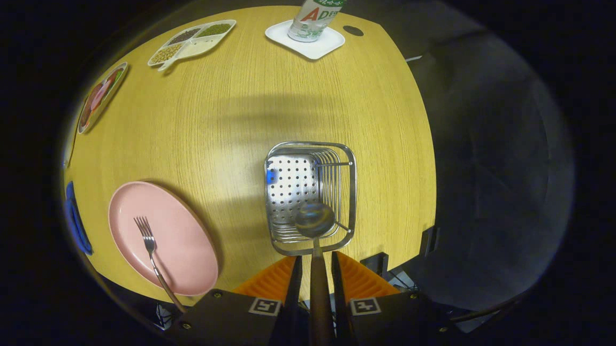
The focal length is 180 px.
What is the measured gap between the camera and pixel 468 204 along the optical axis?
1.566ft

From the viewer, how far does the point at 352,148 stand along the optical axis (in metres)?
0.267

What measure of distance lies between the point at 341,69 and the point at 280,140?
199 mm

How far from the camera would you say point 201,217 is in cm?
20.3

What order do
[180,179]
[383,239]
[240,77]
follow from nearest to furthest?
[180,179] → [240,77] → [383,239]

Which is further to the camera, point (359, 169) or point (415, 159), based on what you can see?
point (415, 159)

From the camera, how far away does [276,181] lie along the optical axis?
0.227 m

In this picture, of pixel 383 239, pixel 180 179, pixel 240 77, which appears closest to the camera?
pixel 180 179

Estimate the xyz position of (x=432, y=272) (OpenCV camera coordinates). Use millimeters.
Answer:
(734, 666, 679)

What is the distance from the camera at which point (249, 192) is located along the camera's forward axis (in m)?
0.222

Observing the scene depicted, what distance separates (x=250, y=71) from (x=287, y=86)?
0.070m

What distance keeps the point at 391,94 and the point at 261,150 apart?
0.284m

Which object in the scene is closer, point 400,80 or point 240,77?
point 240,77

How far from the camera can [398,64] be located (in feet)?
1.035

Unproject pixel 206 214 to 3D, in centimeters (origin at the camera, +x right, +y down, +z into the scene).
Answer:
(-14.0, 6.1, 20.5)

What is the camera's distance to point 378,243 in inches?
11.08

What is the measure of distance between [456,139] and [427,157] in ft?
1.167

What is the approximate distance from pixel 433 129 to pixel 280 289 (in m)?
0.787

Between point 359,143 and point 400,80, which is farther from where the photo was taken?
point 400,80

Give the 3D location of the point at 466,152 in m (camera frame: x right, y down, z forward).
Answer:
(0.589, -0.109, 0.452)

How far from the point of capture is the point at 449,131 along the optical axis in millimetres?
503

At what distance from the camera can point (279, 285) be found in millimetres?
85

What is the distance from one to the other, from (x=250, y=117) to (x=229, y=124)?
0.032 m
